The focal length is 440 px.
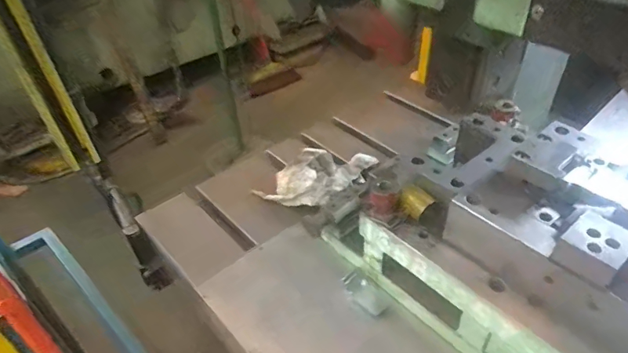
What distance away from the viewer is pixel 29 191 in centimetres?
222.7

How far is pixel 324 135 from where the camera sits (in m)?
1.193

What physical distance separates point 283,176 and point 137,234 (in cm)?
28.6

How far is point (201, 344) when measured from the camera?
1930mm

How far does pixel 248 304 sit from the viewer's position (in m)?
0.675

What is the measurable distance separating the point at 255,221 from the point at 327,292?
22.4 cm

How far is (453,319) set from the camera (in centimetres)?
59.9

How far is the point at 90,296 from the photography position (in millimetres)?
1098

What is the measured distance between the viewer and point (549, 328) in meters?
0.496

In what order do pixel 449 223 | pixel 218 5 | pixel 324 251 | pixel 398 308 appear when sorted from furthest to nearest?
pixel 218 5
pixel 324 251
pixel 398 308
pixel 449 223

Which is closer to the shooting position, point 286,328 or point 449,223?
point 449,223

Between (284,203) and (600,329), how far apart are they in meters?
0.537

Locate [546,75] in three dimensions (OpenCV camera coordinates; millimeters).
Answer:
(554, -235, 1056)

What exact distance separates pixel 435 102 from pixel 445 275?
0.676 meters

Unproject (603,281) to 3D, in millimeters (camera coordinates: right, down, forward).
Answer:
(304, 110, 447)

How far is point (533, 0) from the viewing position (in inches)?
12.97

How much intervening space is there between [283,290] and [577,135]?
1.646 ft

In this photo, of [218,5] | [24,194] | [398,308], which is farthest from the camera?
[218,5]

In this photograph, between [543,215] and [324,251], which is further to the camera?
[324,251]

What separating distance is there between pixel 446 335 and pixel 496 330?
3.67 inches

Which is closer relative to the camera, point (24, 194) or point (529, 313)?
point (529, 313)

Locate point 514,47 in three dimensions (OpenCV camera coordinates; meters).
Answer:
(0.438, -0.276, 0.975)

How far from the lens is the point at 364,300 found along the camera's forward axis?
0.662 metres
